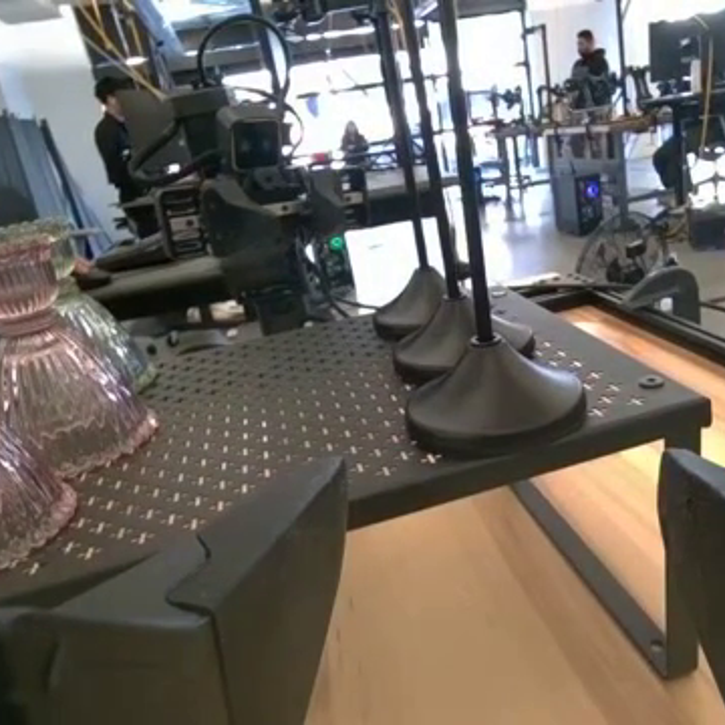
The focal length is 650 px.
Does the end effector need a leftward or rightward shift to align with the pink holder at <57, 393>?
Left, I think.
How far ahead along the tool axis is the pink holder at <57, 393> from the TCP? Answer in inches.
5.5 in ahead.
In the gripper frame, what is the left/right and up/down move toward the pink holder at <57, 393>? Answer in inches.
Go 6.5 in to the left and 1.7 in down.
